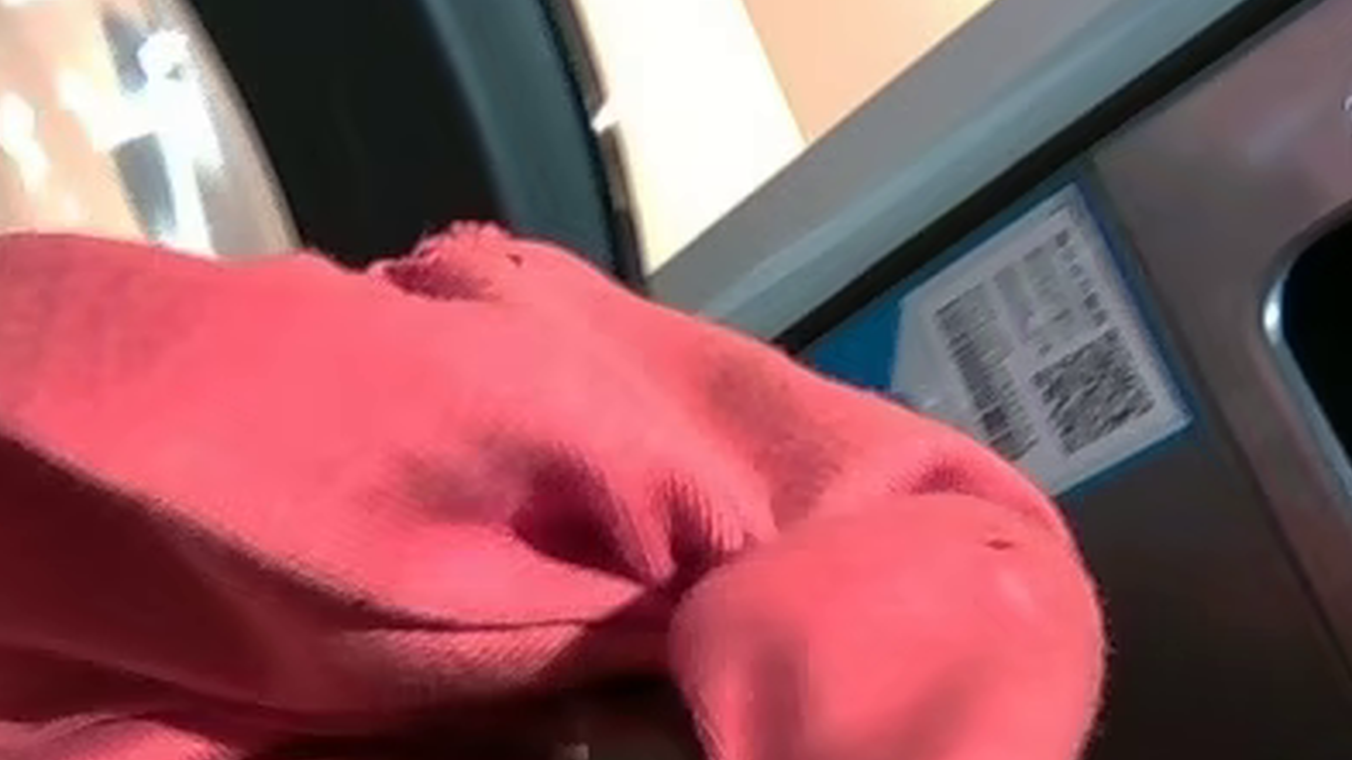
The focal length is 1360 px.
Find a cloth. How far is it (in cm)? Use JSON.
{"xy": [345, 514], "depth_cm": 10.6}
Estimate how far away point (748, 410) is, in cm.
11.6
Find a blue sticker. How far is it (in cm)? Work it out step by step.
Position in the image: (1023, 342)
Opposite edges: (952, 259), (1097, 477)
Apparent size = sqrt((1097 - 952)^2 + (477 - 259)^2) = 262 px
True size: about 5.3 cm
Distance from the camera = focal length * true size / apparent size = 1360 * 5.3 / 262 = 27.5 cm
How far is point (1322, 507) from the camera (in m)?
0.23
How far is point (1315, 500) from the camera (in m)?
0.23
